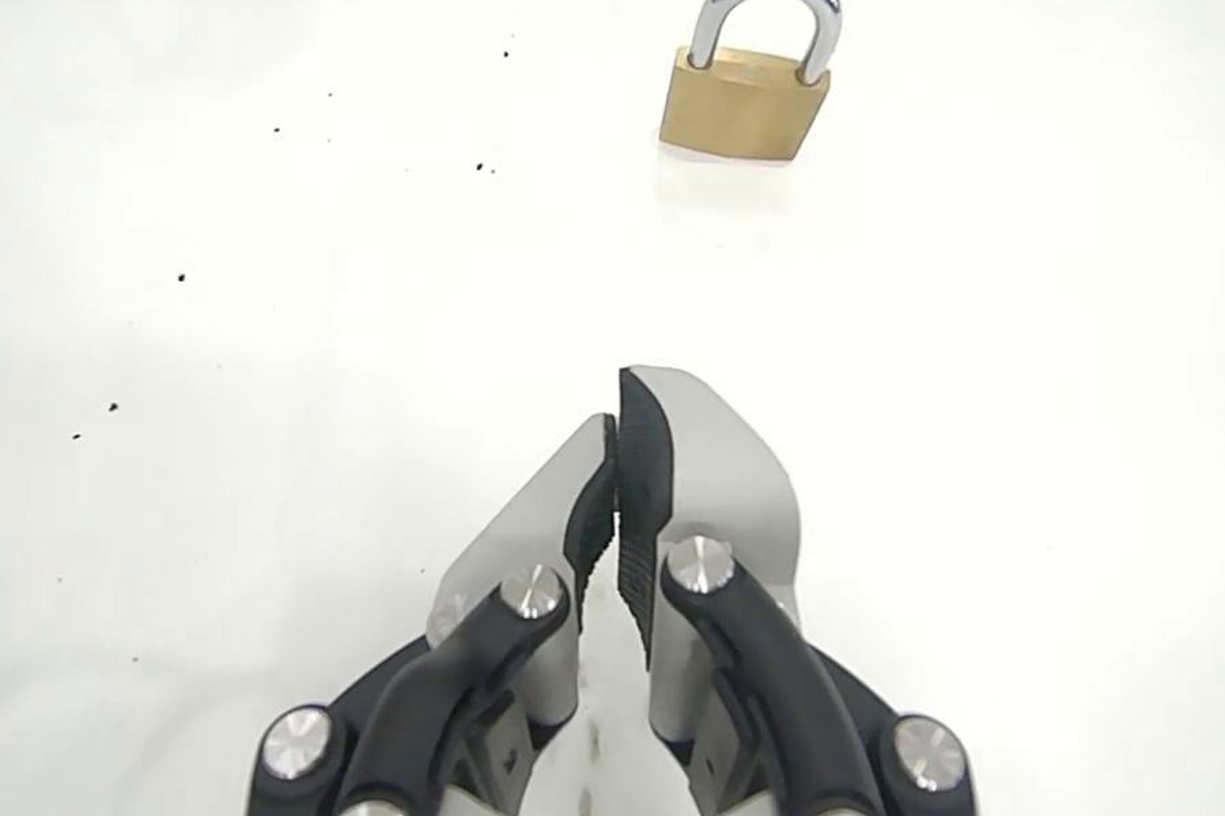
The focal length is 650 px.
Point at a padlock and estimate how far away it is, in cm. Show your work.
Position in the image: (732, 102)
Opposite edges: (691, 44), (830, 76)
Size in the image = √((830 - 691)² + (76 - 44)²) = 143 px
True size ≈ 4.1 cm
Depth = focal length · true size / size in the image = 650 · 4.1 / 143 = 18.6 cm
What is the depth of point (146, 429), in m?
0.18
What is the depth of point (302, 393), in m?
0.18
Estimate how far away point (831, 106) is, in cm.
21.5
